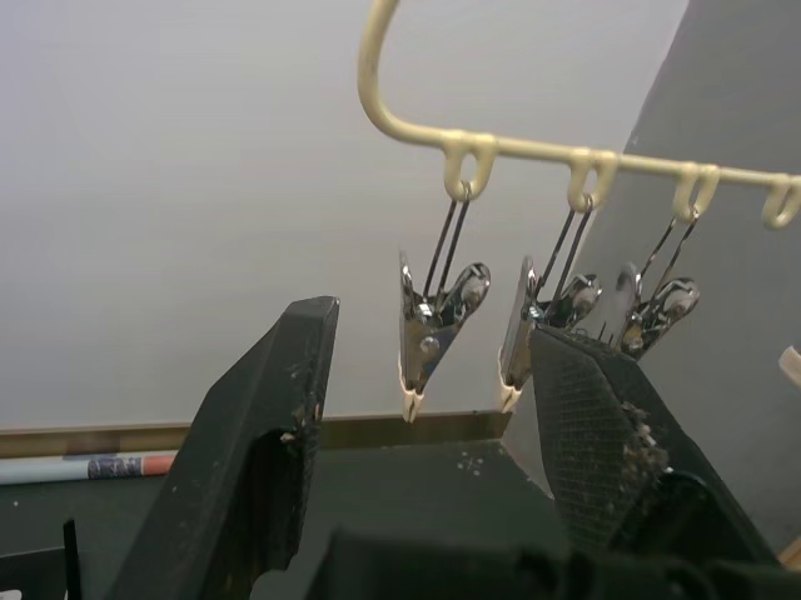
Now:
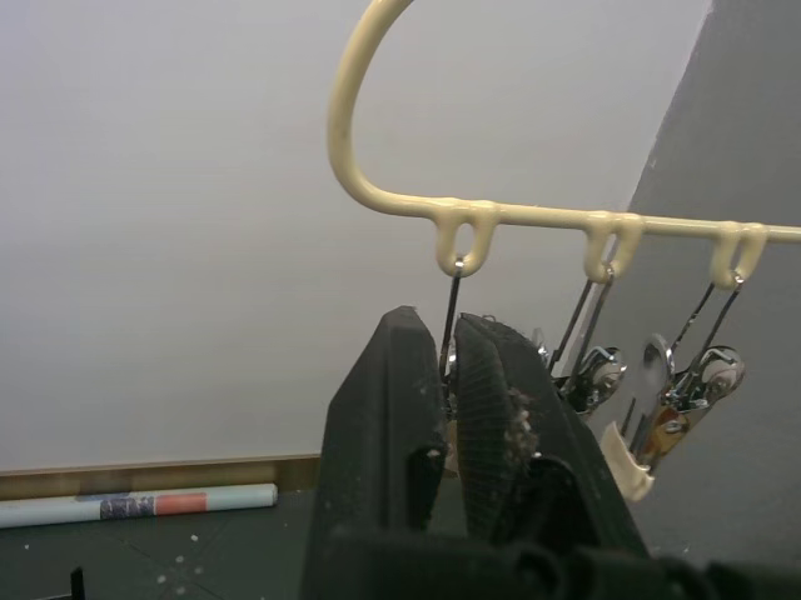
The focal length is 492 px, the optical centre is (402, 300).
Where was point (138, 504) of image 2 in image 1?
[126, 464]
